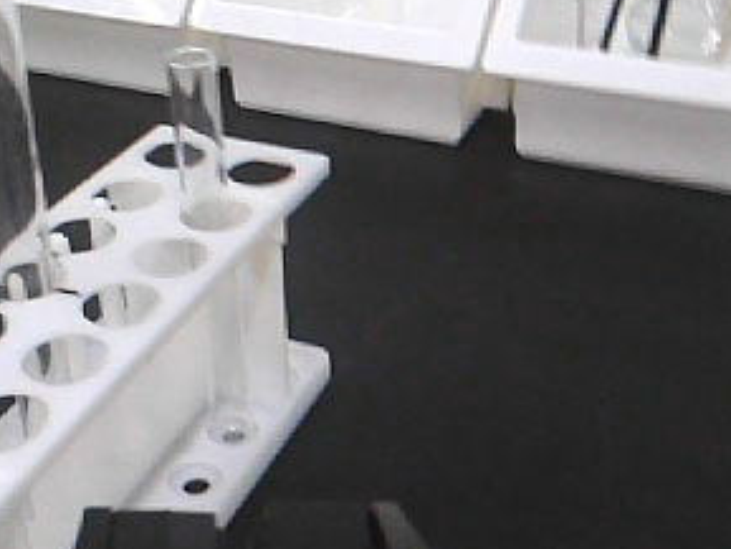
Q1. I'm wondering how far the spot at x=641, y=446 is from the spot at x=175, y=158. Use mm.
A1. 200 mm.

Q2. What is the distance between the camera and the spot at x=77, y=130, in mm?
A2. 694 mm.

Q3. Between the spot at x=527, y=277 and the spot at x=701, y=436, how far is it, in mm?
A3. 122 mm.

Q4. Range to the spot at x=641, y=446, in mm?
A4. 476 mm.

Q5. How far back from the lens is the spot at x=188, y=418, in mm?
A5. 414 mm.

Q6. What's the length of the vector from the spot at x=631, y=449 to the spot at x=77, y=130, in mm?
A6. 369 mm.

